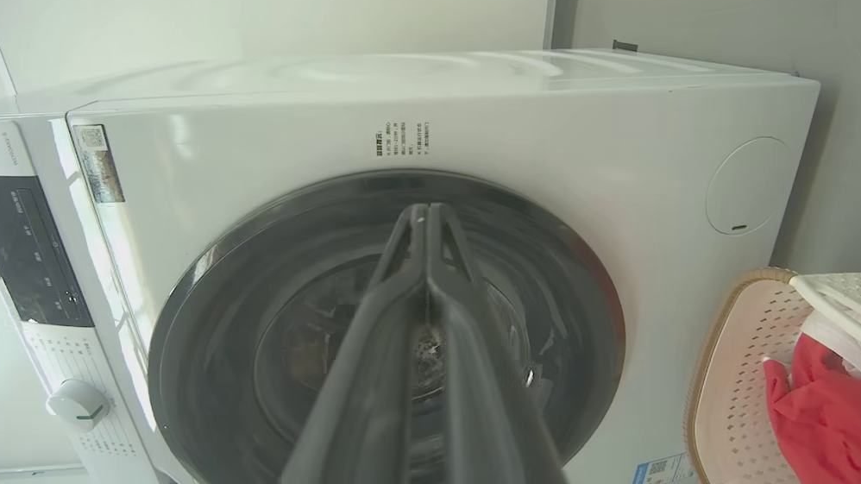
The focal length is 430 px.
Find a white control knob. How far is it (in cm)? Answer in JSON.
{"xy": [76, 403], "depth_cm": 44.4}
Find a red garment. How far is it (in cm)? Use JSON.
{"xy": [843, 448], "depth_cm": 35.8}
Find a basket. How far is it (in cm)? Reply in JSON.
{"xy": [808, 292], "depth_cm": 34.6}
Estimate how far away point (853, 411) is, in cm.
35.0
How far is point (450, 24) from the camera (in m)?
0.926
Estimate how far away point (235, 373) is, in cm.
43.6
